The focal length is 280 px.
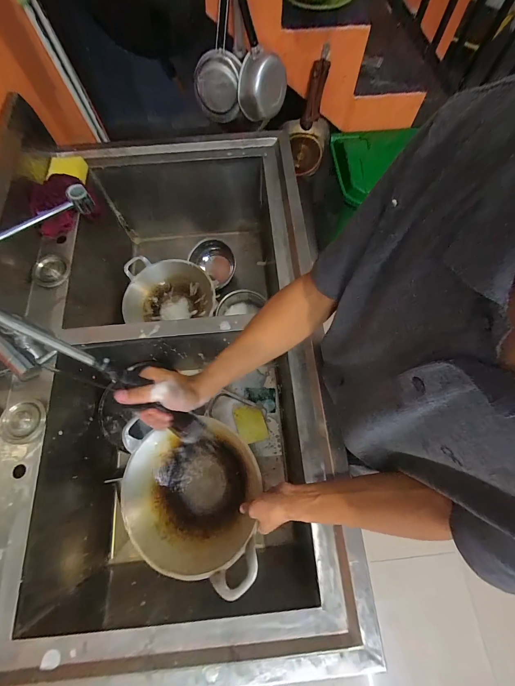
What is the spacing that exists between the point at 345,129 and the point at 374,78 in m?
0.202

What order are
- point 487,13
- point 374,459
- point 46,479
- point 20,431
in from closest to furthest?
point 374,459 → point 20,431 → point 46,479 → point 487,13

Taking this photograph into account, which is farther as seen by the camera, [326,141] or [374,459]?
[326,141]

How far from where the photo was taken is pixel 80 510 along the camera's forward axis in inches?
26.04

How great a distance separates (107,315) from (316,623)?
2.811 feet

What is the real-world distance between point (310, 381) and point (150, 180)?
0.782m

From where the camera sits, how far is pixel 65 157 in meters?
0.773

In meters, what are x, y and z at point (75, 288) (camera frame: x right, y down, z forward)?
(-0.511, -0.153, 0.788)

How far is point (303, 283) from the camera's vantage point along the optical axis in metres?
0.422

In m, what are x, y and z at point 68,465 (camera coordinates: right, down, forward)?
(-0.441, 0.287, 0.655)

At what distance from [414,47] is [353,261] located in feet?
4.506

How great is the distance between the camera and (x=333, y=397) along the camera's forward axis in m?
0.483

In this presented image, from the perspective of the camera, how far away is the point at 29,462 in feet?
1.794

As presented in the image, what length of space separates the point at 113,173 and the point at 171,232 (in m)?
0.281

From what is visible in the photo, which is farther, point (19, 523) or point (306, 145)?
point (306, 145)

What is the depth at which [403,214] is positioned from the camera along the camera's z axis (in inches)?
10.04

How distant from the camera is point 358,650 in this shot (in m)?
0.437

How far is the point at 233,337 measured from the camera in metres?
0.648

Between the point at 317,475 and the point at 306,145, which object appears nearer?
the point at 317,475

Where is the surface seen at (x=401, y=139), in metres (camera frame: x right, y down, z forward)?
(0.640, -0.905, 1.246)

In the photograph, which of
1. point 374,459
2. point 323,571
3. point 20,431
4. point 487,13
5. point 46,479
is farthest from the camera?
point 487,13

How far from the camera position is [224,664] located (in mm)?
431

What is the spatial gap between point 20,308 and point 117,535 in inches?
25.60
